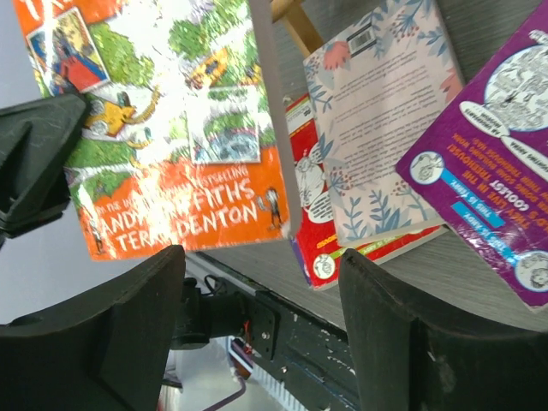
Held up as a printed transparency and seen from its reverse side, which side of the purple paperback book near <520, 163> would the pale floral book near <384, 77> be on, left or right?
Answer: right
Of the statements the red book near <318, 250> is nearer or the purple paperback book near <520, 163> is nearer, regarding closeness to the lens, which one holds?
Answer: the purple paperback book is nearer
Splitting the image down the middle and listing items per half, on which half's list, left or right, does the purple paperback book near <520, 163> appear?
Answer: right
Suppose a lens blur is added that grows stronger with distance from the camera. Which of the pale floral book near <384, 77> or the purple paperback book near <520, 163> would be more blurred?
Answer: the pale floral book
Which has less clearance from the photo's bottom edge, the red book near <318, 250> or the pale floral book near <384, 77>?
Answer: the red book
